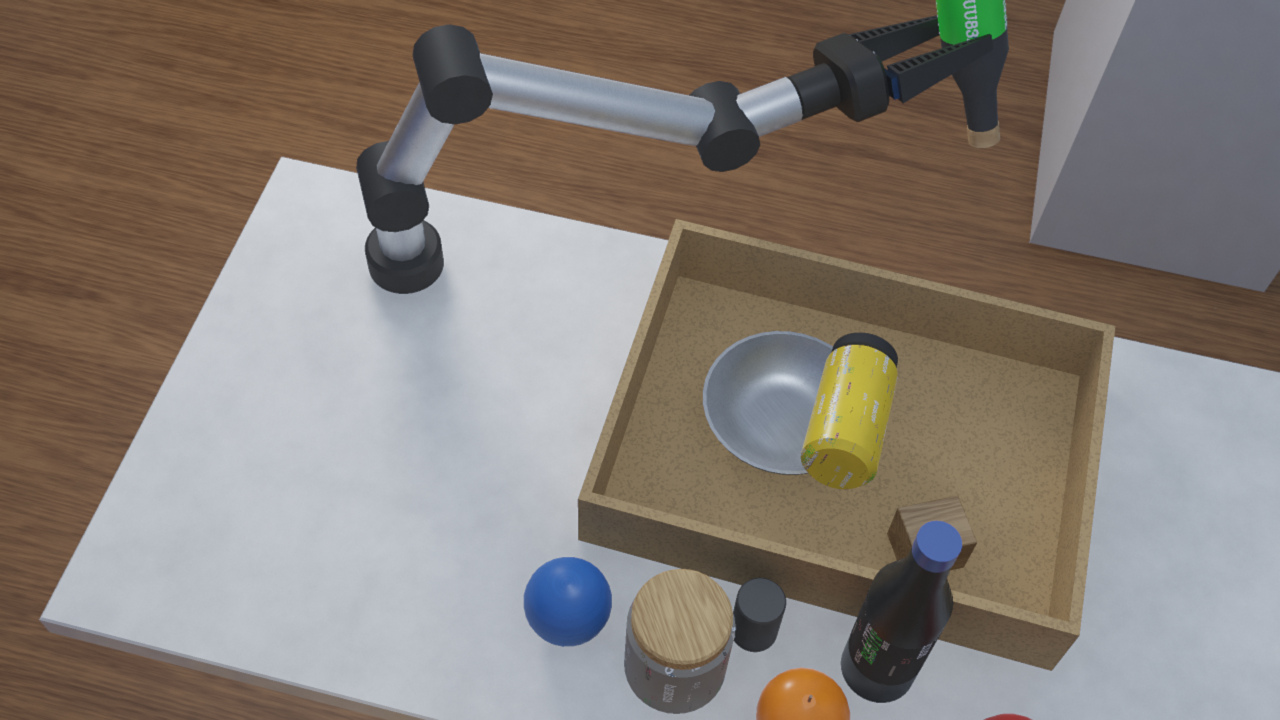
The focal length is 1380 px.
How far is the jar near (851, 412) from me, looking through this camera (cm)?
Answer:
The jar near (851, 412) sits 110.8 centimeters from the camera.
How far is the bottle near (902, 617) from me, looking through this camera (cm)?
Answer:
The bottle near (902, 617) sits 96.9 centimeters from the camera.
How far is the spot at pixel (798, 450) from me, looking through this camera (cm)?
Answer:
The spot at pixel (798, 450) sits 120.8 centimeters from the camera.
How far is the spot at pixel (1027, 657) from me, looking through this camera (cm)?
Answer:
The spot at pixel (1027, 657) sits 110.4 centimeters from the camera.
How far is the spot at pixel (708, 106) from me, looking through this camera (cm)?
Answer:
The spot at pixel (708, 106) sits 120.5 centimeters from the camera.
